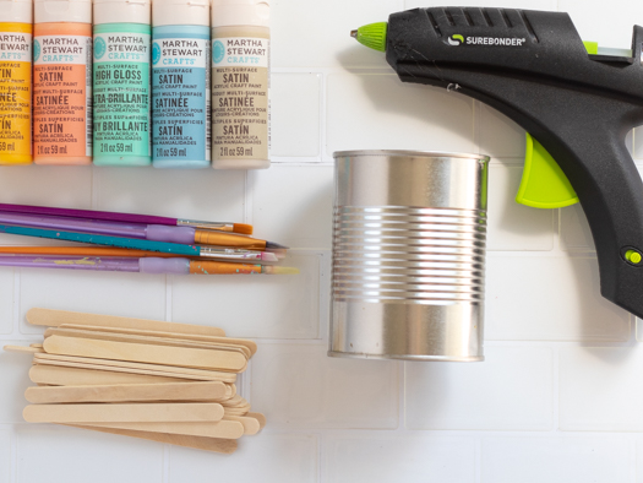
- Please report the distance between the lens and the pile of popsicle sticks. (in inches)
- 21 inches
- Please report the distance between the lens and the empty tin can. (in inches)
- 19 inches
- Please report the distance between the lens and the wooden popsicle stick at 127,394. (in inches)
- 20 inches
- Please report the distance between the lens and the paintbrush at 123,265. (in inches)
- 21 inches
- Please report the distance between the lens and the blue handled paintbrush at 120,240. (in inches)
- 21 inches
